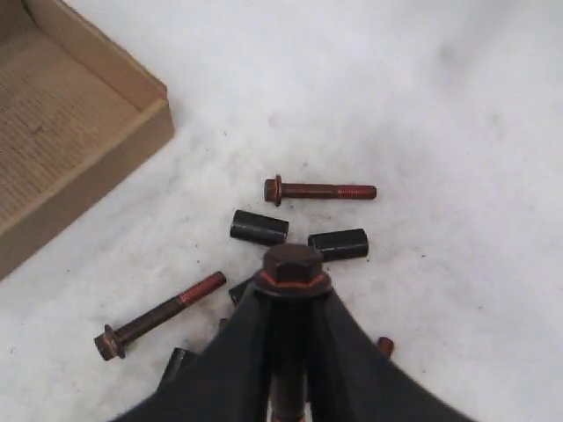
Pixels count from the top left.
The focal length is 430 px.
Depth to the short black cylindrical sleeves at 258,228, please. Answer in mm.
Approx. 276 millimeters
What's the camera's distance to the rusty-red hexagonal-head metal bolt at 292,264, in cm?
Approx. 10 centimeters
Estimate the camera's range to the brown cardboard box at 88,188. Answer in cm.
Approx. 26 centimeters
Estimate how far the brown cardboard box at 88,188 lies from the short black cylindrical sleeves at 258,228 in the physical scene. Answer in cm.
Approx. 10 centimeters
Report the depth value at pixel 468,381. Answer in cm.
Approx. 26 centimeters
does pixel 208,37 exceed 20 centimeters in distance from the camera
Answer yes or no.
Yes
